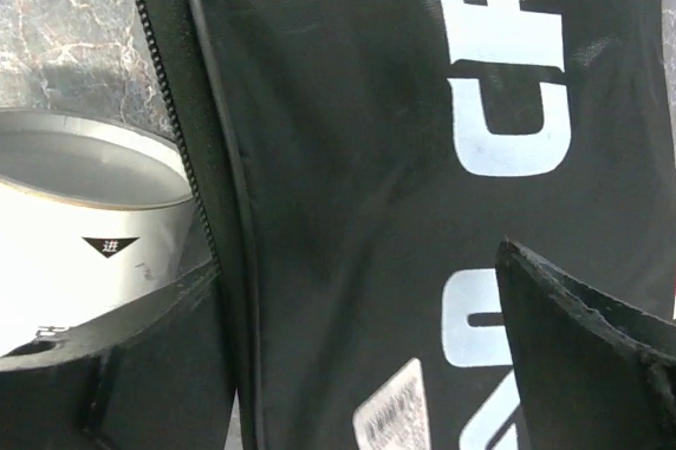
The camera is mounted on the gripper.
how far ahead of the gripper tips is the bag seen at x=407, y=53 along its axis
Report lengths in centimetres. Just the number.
6.4
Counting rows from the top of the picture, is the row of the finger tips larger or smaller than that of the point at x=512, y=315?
smaller
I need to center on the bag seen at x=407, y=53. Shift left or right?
right
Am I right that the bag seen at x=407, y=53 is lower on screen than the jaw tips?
no
